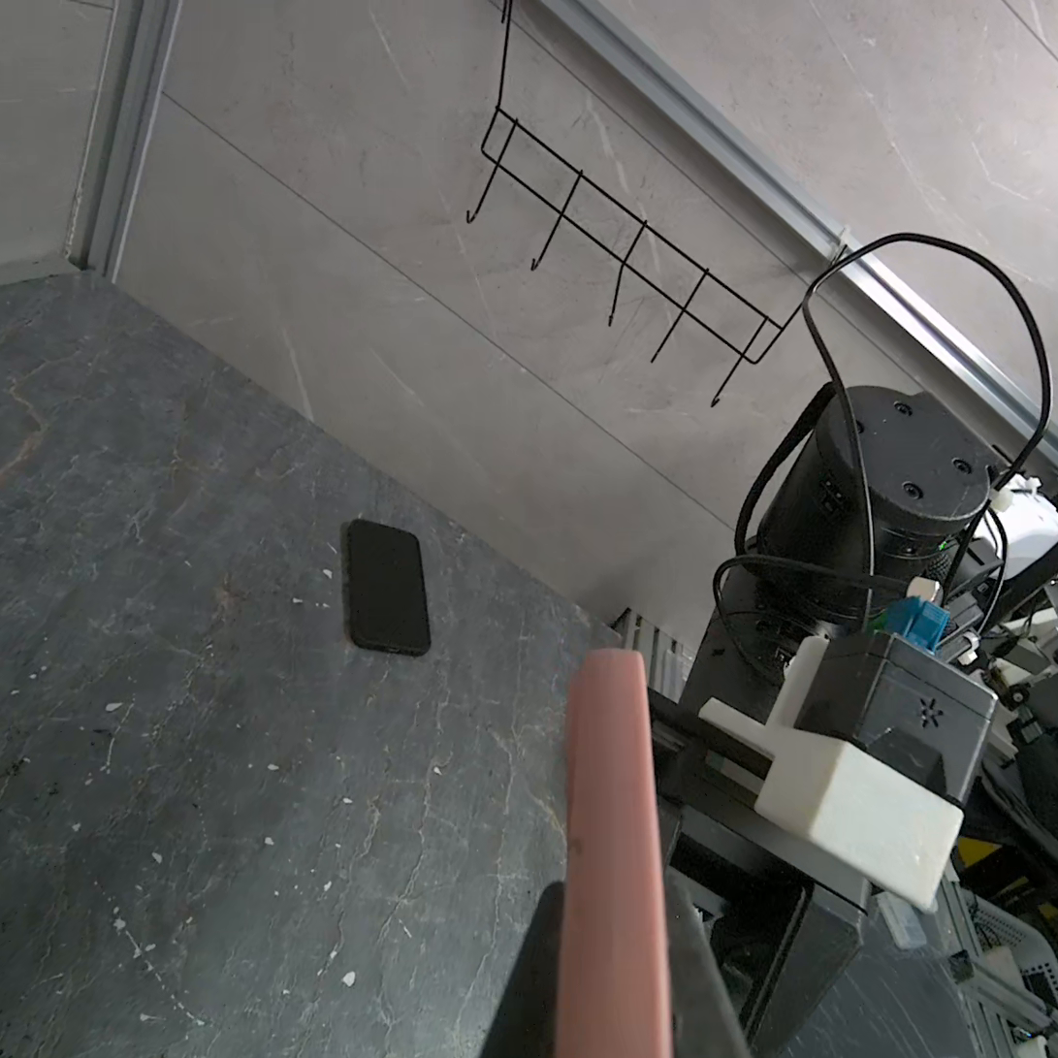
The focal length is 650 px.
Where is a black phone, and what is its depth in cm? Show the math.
Location: (387, 603)
Endpoints: (344, 591), (424, 584)
Apparent span = sqrt((424 - 344)^2 + (591 - 584)^2) = 80 px
Real span: about 7.9 cm
Depth = focal length * real span / apparent span = 650 * 7.9 / 80 = 64.2 cm
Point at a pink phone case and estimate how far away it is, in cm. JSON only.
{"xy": [613, 1056], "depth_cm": 6.0}
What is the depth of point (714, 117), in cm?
59.7
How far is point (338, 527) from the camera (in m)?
0.66
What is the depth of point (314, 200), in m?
0.70
